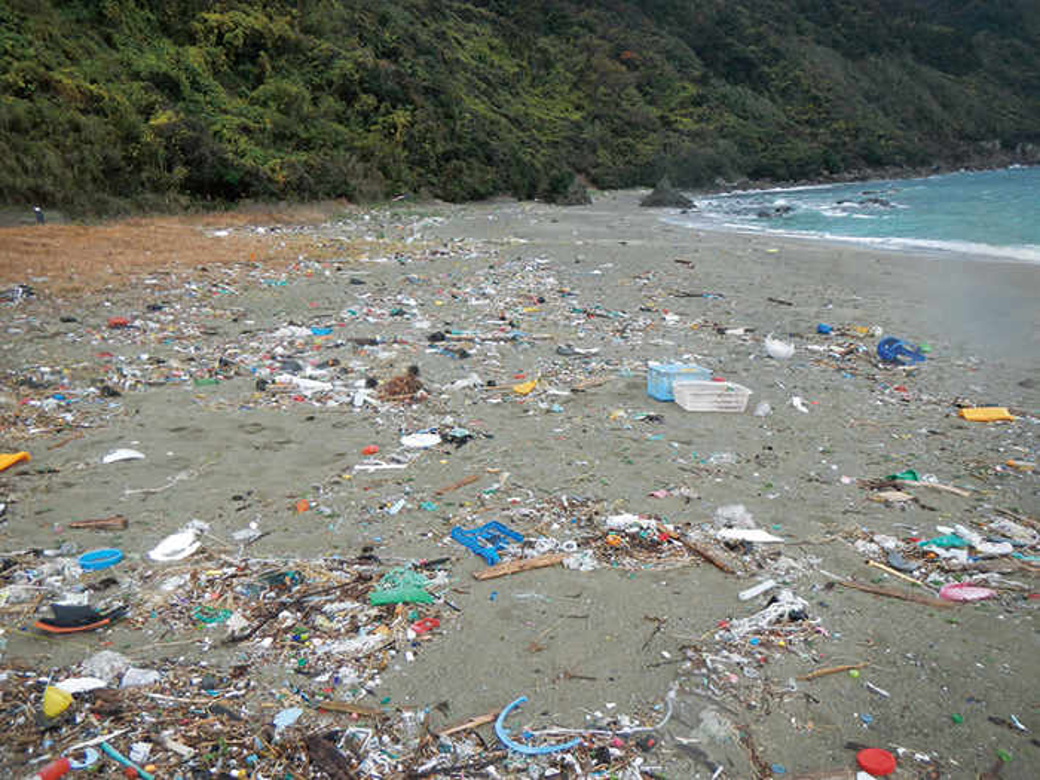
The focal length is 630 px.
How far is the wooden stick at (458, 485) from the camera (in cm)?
388.3
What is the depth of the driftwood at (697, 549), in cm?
321.9
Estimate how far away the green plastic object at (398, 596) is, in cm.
277.7
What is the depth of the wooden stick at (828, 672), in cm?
242.2
